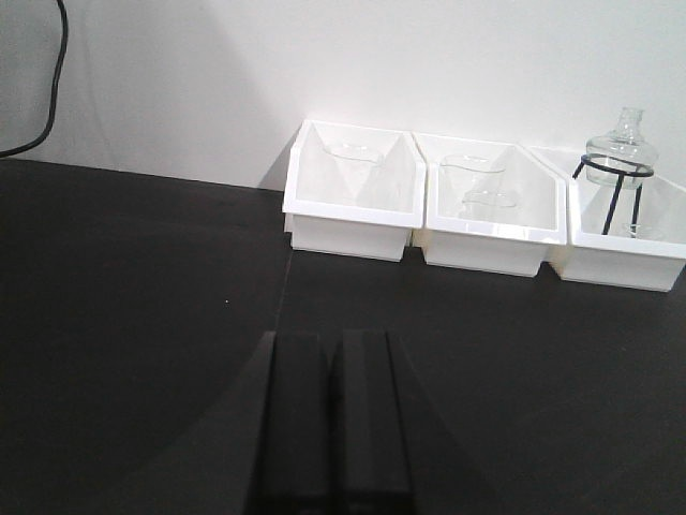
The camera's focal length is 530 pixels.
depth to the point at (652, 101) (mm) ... 744
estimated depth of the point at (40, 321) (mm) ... 434
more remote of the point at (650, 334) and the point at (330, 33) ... point at (330, 33)
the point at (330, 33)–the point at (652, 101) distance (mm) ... 457
